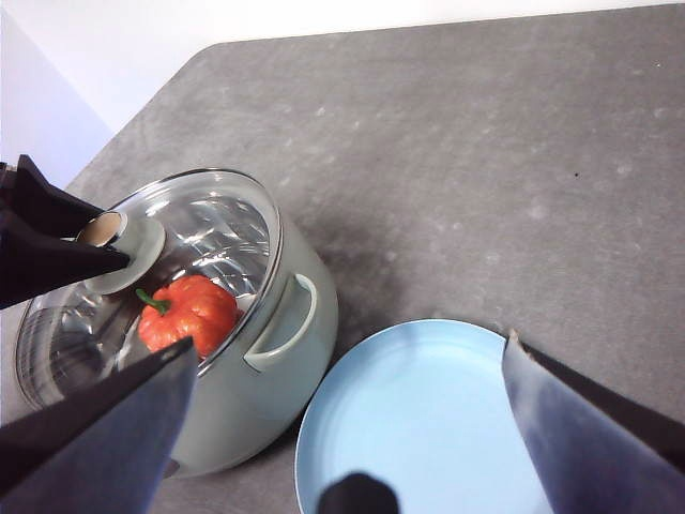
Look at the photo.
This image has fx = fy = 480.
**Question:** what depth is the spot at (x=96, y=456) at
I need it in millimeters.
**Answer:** roughly 83 millimeters

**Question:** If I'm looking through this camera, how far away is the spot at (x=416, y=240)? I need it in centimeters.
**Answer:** roughly 49.2 centimeters

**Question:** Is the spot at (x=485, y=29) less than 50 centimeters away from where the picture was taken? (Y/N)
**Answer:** N

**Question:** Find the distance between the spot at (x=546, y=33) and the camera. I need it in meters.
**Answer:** roughly 0.617 meters

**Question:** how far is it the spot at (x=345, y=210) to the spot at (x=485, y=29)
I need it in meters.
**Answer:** roughly 0.347 meters

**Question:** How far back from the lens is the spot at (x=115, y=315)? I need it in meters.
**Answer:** roughly 0.458 meters

